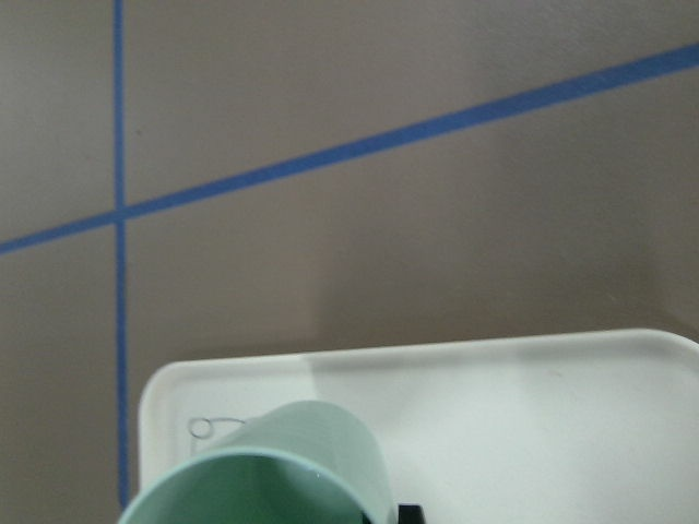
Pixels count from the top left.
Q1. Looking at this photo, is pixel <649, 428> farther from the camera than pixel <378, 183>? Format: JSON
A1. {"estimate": false}

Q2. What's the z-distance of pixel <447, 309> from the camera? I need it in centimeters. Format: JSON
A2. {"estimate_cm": 24.9}

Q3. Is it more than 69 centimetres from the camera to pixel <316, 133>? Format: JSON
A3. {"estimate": false}

